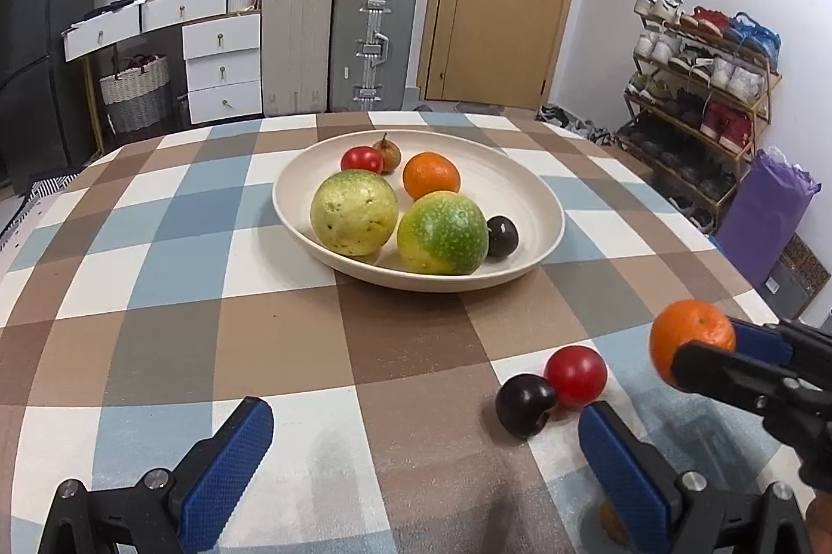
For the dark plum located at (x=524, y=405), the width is 2.6 cm.
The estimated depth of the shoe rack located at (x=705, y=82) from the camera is 91.6 cm.
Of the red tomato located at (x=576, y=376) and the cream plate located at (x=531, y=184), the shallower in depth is the red tomato.
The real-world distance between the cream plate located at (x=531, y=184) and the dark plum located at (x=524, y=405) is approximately 19.5 cm.
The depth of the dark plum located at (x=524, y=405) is 13.8 cm.
